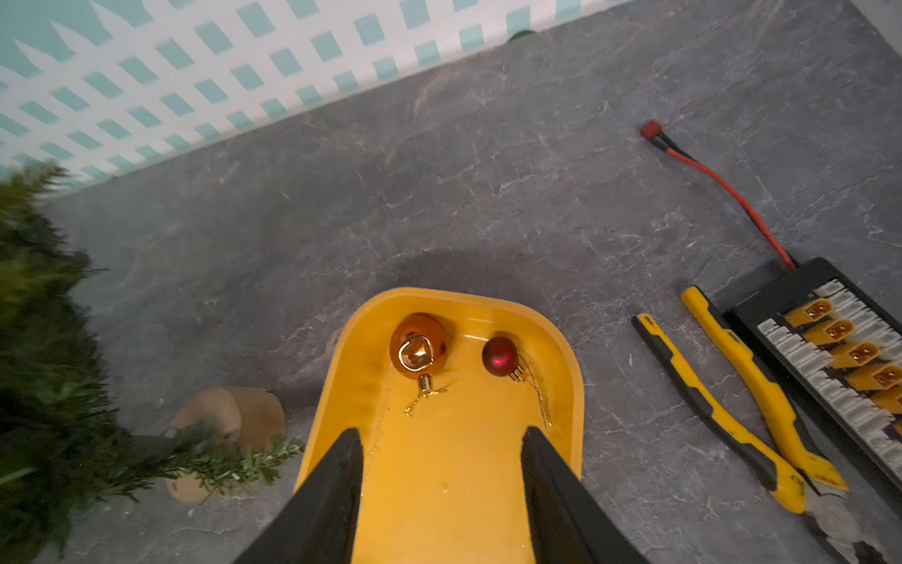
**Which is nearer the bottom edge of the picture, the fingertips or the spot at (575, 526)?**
the spot at (575, 526)

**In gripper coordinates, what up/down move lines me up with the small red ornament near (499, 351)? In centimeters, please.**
down by 6.3 cm

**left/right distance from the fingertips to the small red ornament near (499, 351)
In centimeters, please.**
right by 3.9 cm

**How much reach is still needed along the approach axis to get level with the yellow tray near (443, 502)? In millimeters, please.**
around 74 mm

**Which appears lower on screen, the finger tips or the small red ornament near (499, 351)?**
the finger tips

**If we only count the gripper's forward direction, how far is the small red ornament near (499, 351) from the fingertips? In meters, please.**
around 0.121 m

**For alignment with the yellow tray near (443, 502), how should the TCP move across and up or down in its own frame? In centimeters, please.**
left by 0.2 cm, then down by 15.4 cm

